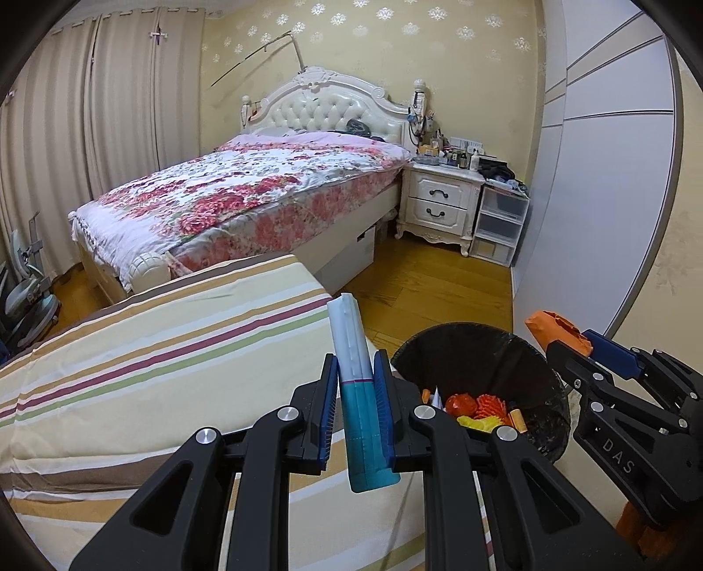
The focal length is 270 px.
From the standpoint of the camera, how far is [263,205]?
0.708m

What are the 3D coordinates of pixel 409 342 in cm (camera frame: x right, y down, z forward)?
(7.6, 6.7, 37.1)

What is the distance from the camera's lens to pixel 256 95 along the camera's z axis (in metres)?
2.100

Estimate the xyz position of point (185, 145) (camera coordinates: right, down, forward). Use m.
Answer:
(-1.891, -1.672, 2.218)

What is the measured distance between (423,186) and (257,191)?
3.960ft

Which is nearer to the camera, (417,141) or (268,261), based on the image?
(268,261)

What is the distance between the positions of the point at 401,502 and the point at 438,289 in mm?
1359

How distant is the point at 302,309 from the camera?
0.306 m

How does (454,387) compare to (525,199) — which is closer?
(454,387)

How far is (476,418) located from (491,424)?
0.191 feet

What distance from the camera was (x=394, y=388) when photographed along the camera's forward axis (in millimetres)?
95

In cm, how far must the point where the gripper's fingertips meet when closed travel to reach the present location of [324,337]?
14.8

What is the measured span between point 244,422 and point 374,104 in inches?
88.08

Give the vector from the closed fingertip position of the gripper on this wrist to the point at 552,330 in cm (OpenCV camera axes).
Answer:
(12.9, -1.2, 0.9)

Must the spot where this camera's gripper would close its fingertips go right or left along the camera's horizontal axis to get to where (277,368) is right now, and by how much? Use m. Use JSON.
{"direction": "left", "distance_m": 0.074}

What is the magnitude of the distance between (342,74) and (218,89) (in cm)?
165.9

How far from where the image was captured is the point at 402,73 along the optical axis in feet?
5.072

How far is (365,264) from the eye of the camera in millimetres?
1546

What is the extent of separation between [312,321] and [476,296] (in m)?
1.314

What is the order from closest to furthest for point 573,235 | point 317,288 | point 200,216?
1. point 317,288
2. point 200,216
3. point 573,235

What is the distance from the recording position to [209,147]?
2517 mm

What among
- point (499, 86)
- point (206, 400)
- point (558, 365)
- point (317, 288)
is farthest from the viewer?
point (499, 86)

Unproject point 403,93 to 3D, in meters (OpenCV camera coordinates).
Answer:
(0.373, -1.569, 1.641)

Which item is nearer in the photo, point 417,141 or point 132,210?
point 132,210

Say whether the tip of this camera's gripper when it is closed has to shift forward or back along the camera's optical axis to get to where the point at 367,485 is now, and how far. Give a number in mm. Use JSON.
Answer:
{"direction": "back", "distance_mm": 40}

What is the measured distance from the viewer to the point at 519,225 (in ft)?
4.885

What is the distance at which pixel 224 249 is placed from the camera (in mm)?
609
